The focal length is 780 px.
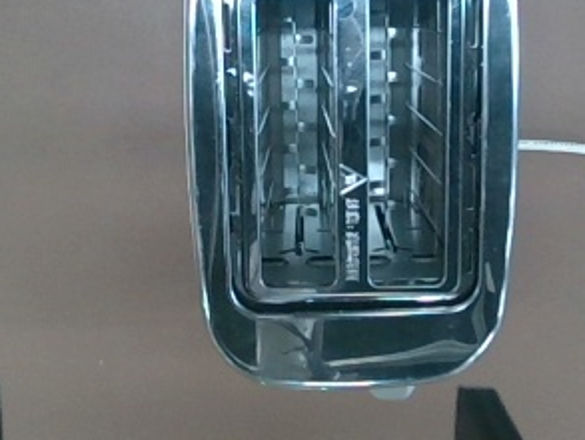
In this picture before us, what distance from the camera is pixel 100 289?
0.57m

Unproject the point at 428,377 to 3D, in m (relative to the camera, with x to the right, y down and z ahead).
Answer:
(0.066, 0.076, 0.391)

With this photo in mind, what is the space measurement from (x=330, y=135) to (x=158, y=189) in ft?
0.70

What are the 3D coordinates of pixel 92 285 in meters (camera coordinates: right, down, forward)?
(-0.145, 0.046, 0.572)

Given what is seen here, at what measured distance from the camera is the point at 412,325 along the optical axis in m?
0.38

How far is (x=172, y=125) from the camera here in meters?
0.54

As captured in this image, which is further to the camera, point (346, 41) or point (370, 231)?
point (370, 231)

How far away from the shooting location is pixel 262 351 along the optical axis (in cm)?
38.7

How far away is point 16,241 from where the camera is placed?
1.847 feet

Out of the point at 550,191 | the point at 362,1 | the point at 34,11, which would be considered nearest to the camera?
the point at 362,1

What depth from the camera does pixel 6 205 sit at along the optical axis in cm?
55.6

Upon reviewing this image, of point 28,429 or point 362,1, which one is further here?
point 28,429

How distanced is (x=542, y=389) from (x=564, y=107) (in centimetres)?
21.1

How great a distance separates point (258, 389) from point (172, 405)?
6.6 cm

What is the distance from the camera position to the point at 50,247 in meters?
0.56

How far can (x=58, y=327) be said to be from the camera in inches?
22.87

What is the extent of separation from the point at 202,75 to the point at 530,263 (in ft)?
1.04

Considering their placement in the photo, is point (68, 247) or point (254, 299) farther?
point (68, 247)

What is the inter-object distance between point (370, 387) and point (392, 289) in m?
0.05

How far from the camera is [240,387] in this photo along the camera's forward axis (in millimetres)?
593

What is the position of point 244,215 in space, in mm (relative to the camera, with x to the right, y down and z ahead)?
(-23, -3, 373)

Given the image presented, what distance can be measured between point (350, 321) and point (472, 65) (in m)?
0.14

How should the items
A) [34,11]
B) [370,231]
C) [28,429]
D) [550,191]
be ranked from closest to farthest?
[370,231], [34,11], [550,191], [28,429]
